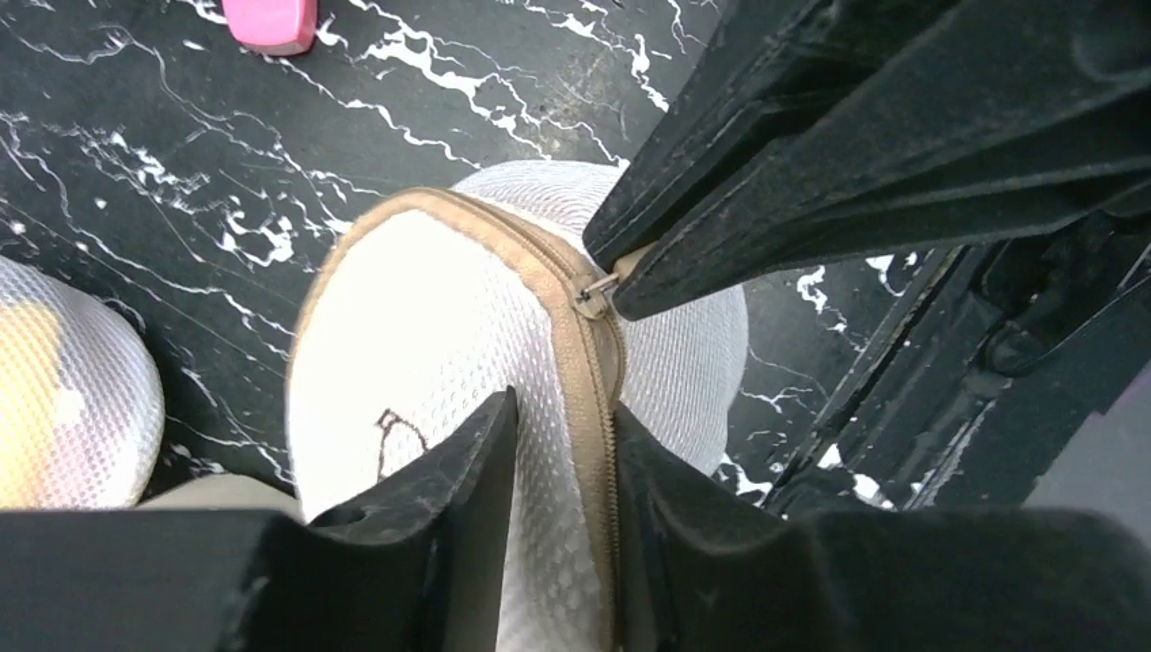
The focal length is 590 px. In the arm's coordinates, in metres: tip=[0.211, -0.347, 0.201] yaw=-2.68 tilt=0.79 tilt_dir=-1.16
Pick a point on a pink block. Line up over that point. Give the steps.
Pink block: at (289, 37)
Where the gripper would land: (557, 405)
Gap right in the picture: about -0.134 m
Gap up in the picture: about 0.157 m
Picture right, in the arm's axes = (cos(yaw), sin(yaw)) = (cos(-2.68), sin(-2.68)) = (-0.895, -0.445)
Picture up, in the arm's axes = (-sin(yaw), cos(yaw)) = (0.445, -0.895)
Move = gap right * picture right + gap up * picture up = -0.134 * (-0.895, -0.445) + 0.157 * (0.445, -0.895) = (0.190, -0.081) m
Target = tip + move = (0.211, -0.347) + (0.190, -0.081) = (0.401, -0.428) m
Distance to move = sqrt(0.190^2 + (-0.081)^2) = 0.207 m
Lined up before the move (within 0.02 m)? 0.207 >= 0.02, so no
